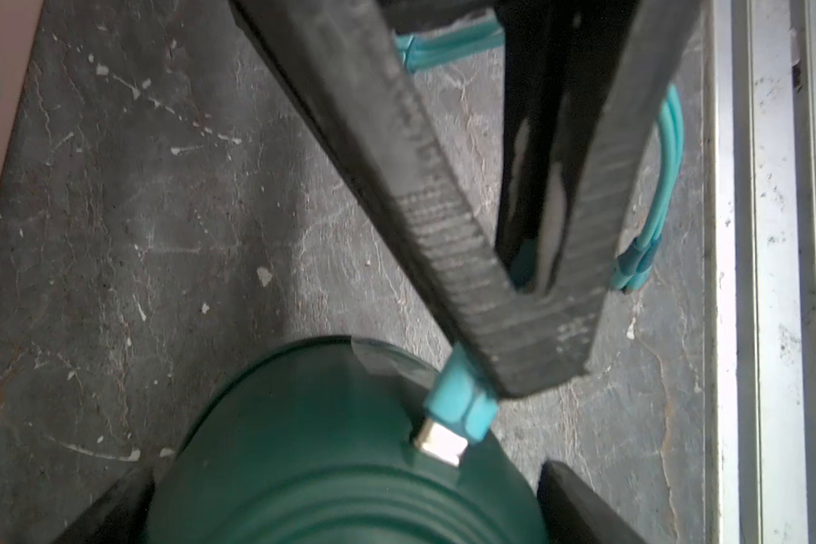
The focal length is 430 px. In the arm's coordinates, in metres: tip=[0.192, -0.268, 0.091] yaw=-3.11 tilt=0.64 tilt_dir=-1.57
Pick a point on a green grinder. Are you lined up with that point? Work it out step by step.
Green grinder: pixel (316, 541)
Going straight down, the gripper lands at: (346, 494)
Gap right in the picture ~ -0.006 m
Gap up in the picture ~ 0.005 m, ignoring height (the point only appears below the landing spot because of the viewpoint)
Picture right, in the arm's axes = (cos(yaw), sin(yaw)) = (cos(-3.11), sin(-3.11)) = (-1.000, -0.032)
Picture up, in the arm's axes = (-sin(yaw), cos(yaw)) = (0.032, -1.000)
Move = gap right * picture right + gap up * picture up = -0.006 * (-1.000, -0.032) + 0.005 * (0.032, -1.000) = (0.006, -0.005) m
Target = tip + move = (0.192, -0.268) + (0.006, -0.005) = (0.198, -0.273) m
Distance to move = sqrt(0.006**2 + (-0.005)**2) = 0.008 m
Lined up (within 0.02 m)? 0.008 < 0.02, so yes
